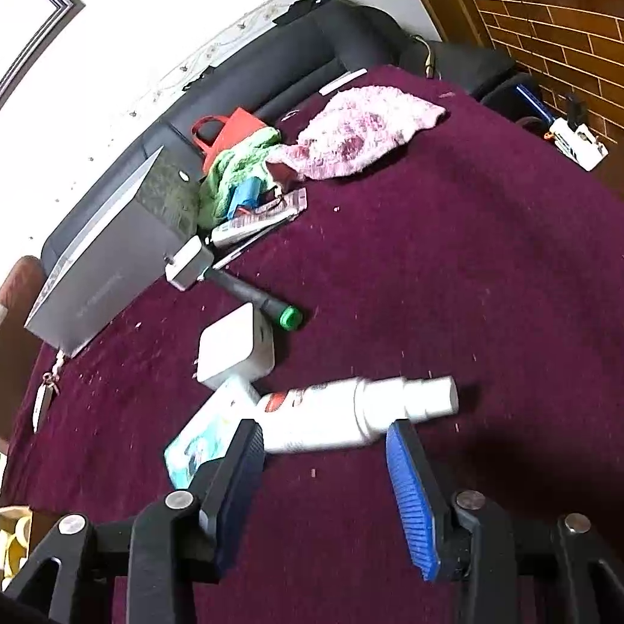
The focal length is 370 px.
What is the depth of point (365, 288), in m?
0.229
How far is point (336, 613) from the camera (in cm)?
13.4
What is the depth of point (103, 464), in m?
0.293
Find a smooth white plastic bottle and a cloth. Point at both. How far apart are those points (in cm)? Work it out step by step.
Smooth white plastic bottle: at (349, 413), depth ≈ 16.0 cm
Cloth: at (617, 397), depth ≈ 11.7 cm
Difference across the image ≈ 11.1 cm
Depth difference = 16.0 − 11.7 = 4.3 cm
Total distance = √(difference across the image² + depth difference²) = √(11.1² + 4.3²) = 11.9 cm
